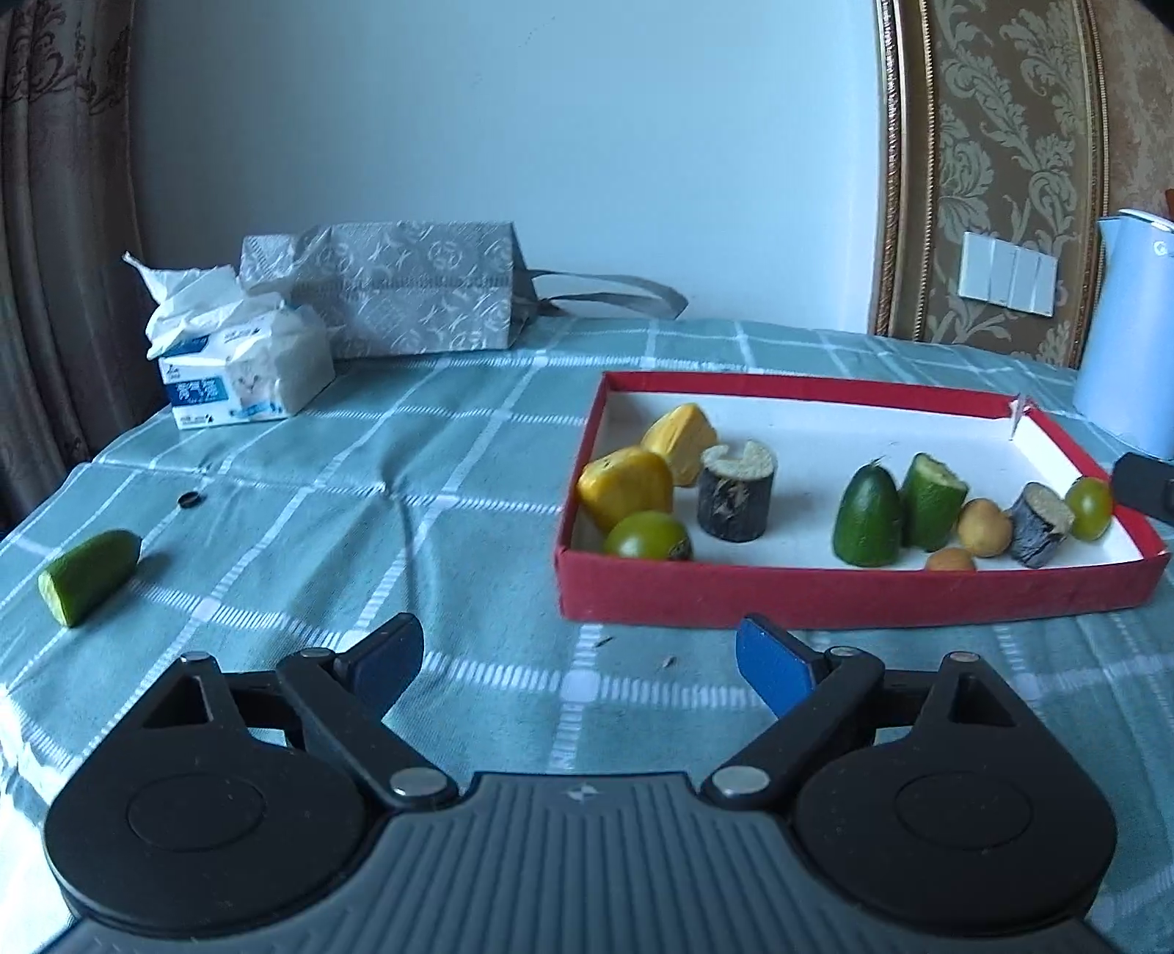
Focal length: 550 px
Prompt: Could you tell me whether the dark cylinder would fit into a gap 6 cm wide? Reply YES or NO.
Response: YES

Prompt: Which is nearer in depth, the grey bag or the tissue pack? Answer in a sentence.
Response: Checking the grey bag against the tissue pack, the one with less depth is the tissue pack.

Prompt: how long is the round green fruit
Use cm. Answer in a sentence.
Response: The span of the round green fruit along its longest direction is 3.0 cm.

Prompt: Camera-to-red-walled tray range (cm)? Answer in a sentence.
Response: The image puts the red-walled tray at a depth of 17.9 cm.

